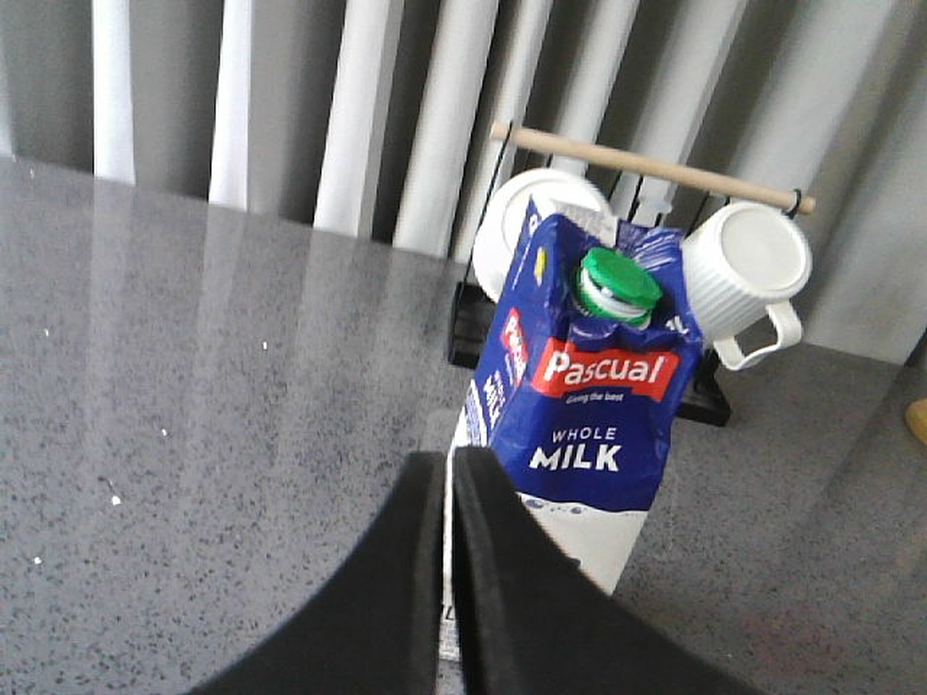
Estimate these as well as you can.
In the photo, does the green cap near x=616, y=284 appear to the left of the hand?
1) Yes 2) No
2)
How much does the wrist need to advance for the fingertips to be even with the green cap near x=616, y=284?
1) 133 millimeters 2) 78 millimeters 3) 389 millimeters 4) 227 millimeters
1)
